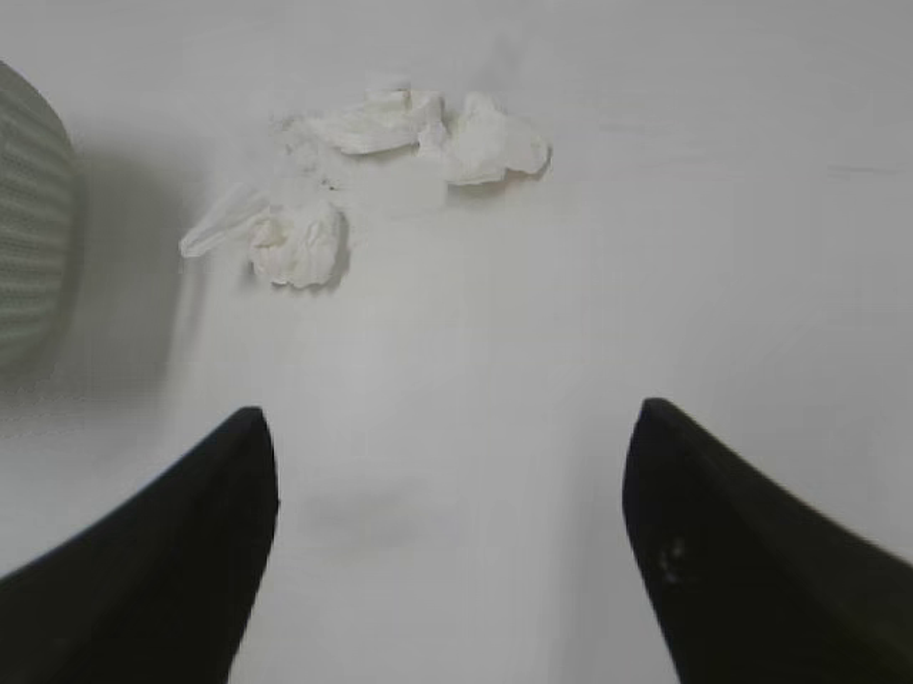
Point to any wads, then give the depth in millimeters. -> (x=293, y=240), 338 millimetres
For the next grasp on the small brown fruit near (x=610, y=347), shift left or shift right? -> Not visible.
